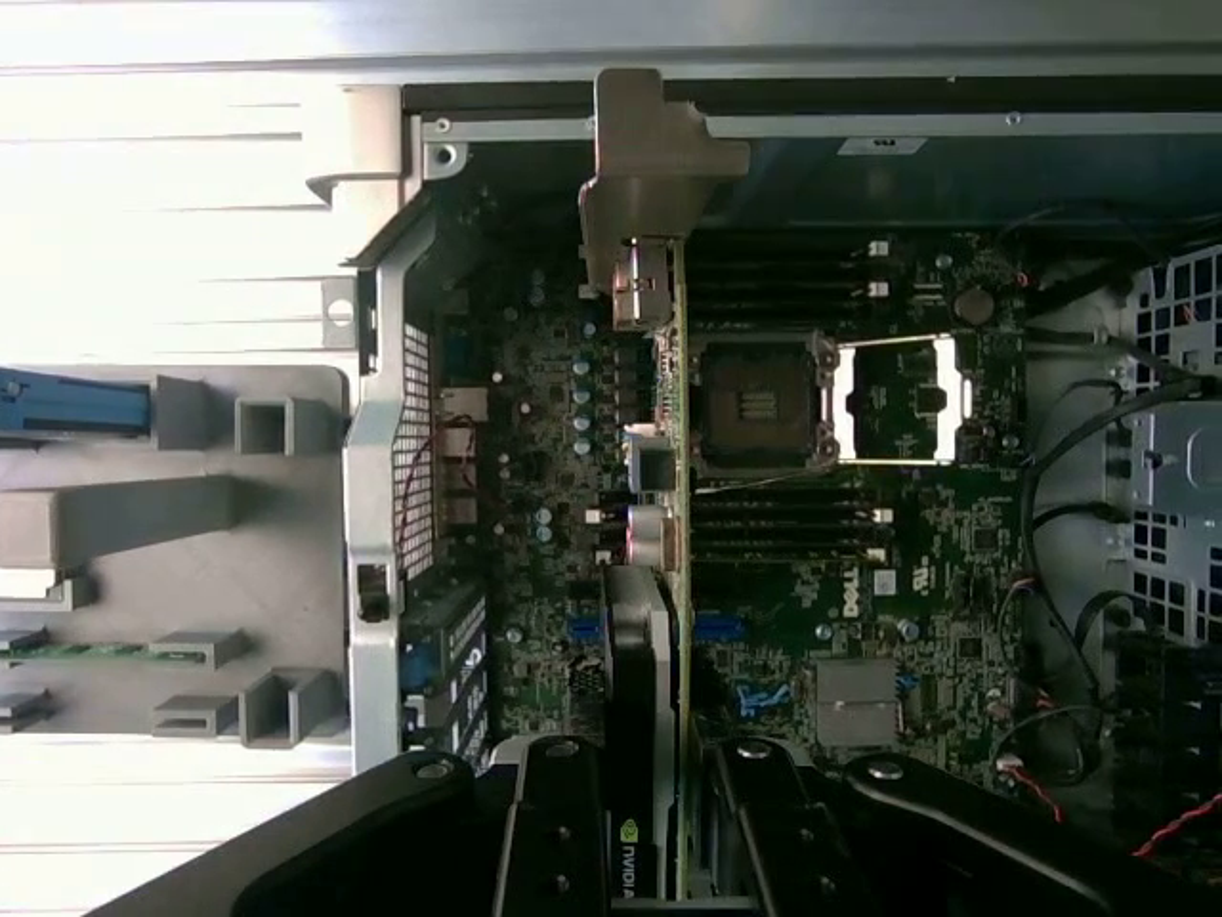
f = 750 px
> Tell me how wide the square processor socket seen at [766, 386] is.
roughly 6.7 centimeters
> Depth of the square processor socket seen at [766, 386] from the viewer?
Around 39.3 centimeters.
